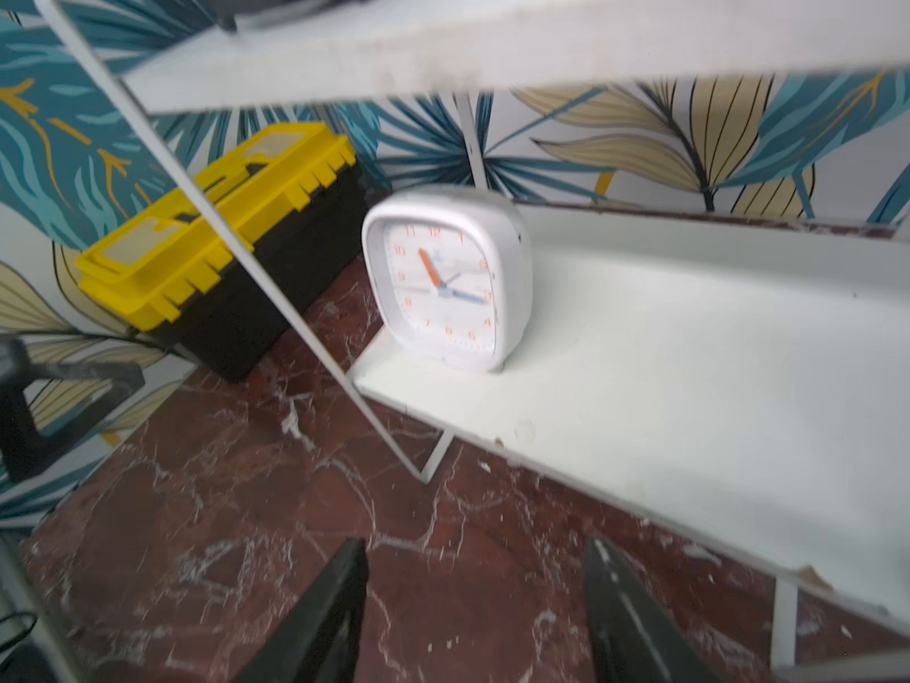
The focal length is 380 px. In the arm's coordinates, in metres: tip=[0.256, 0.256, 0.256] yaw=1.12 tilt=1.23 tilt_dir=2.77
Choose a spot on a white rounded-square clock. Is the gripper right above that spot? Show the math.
White rounded-square clock: at (445, 243)
Going straight down, the gripper lands at: (554, 667)
Error right in the picture ≈ -0.017 m
Error up in the picture ≈ 0.141 m
Picture right, in the arm's axes = (cos(yaw), sin(yaw)) = (cos(1.12), sin(1.12)) = (0.436, 0.900)
Picture up, in the arm's axes = (-sin(yaw), cos(yaw)) = (-0.900, 0.436)
Move = error right × picture right + error up × picture up = -0.017 × (0.436, 0.900) + 0.141 × (-0.900, 0.436) = (-0.134, 0.046) m
Goal = tip + move = (0.256, 0.256) + (-0.134, 0.046) = (0.122, 0.302) m
Distance to move = √((-0.134)² + 0.046²) = 0.142 m
Lined up (within 0.02 m)? 0.142 ≥ 0.02, so no
